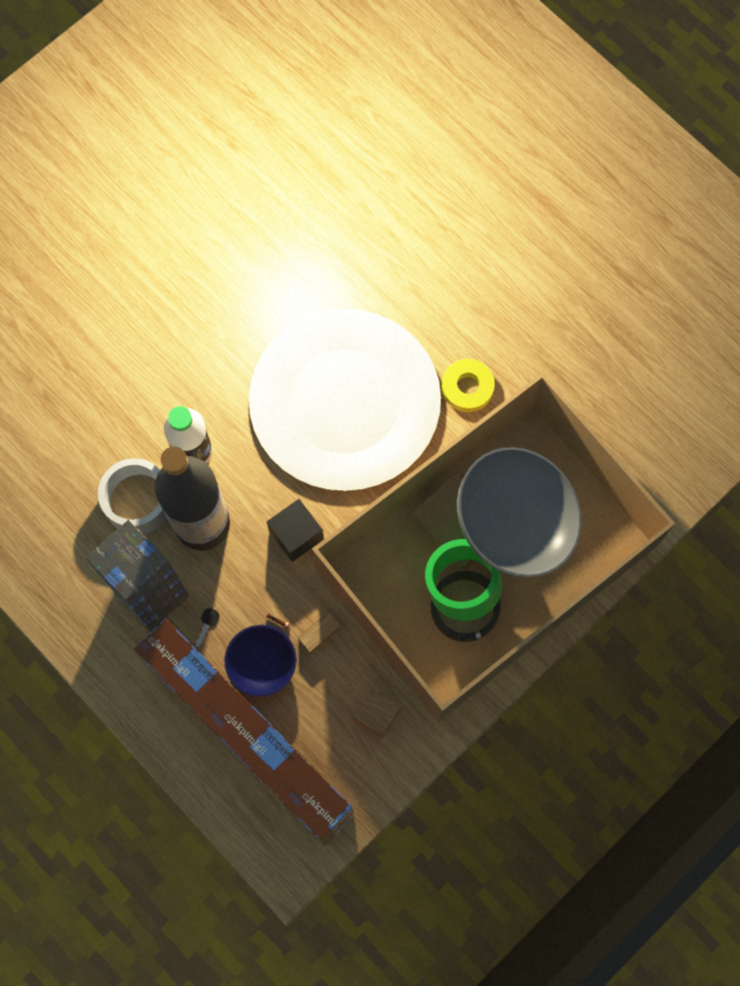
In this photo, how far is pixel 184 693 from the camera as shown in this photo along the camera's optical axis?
177.2 centimetres

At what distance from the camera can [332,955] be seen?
259.8 cm

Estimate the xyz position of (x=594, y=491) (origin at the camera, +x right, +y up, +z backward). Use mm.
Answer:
(303, 2, -2032)

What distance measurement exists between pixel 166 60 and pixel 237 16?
0.126 metres

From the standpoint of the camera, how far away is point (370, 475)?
6.653 feet

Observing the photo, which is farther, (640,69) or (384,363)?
(640,69)

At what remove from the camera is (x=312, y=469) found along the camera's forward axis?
6.663 feet

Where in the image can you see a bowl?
[518, 512]

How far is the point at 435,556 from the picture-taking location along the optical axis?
1.911m

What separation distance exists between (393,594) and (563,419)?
1.062 ft

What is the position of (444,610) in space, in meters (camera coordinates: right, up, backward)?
(0.095, -0.150, -1.909)

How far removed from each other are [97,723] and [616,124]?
4.522 feet

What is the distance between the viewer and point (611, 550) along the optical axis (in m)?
2.010

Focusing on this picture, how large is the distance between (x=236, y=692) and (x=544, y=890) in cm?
107.5

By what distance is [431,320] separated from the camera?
2102 mm

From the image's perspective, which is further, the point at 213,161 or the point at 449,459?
the point at 213,161

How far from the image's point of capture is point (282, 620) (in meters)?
1.988
